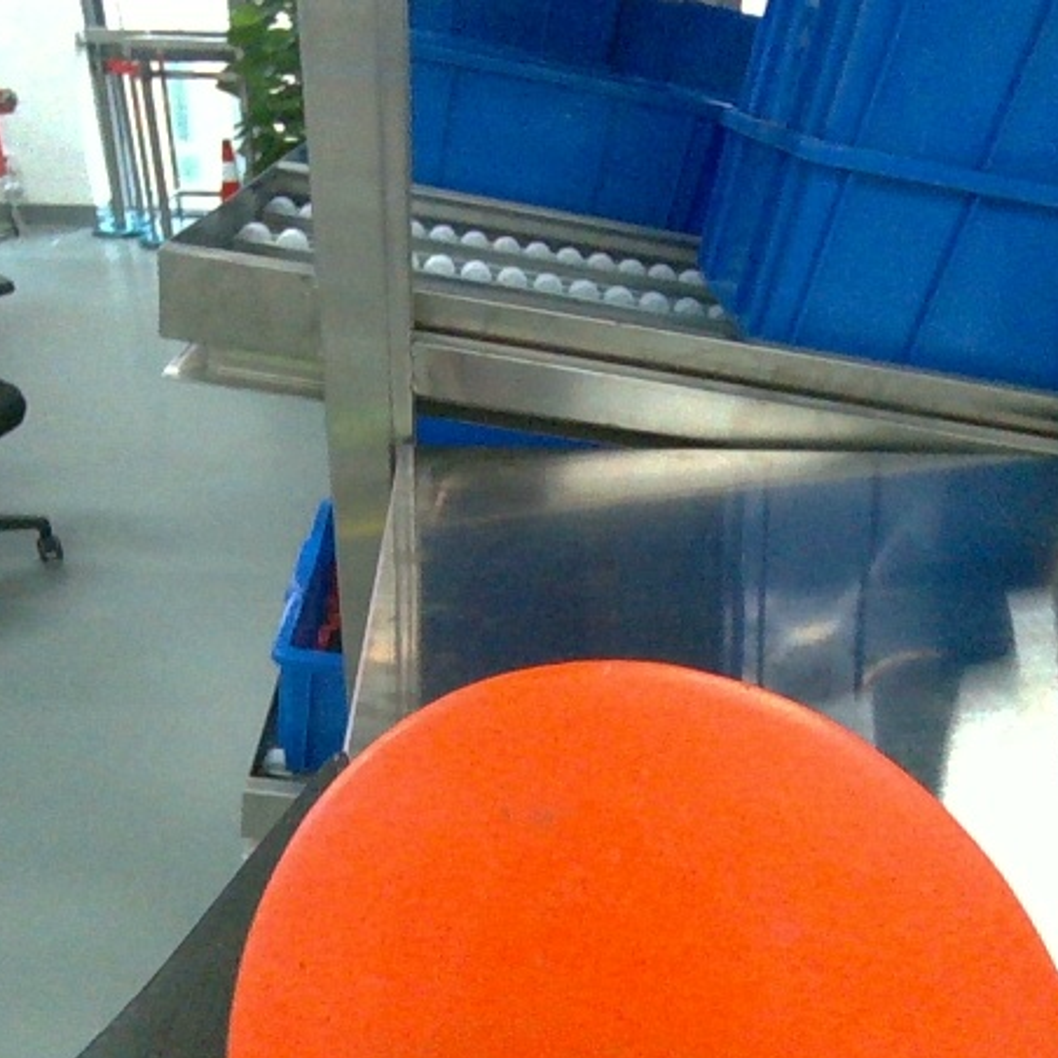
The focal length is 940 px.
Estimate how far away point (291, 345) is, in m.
0.722
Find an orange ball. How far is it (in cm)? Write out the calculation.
Location: (607, 890)
Edges: (265, 892), (1010, 892)
Size in the image = 1010 - 265 = 745 px
True size: about 5.4 cm
Distance from the camera = focal length * true size / size in the image = 940 * 5.4 / 745 = 6.8 cm
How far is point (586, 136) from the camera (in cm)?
113.0
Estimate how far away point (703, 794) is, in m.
0.068
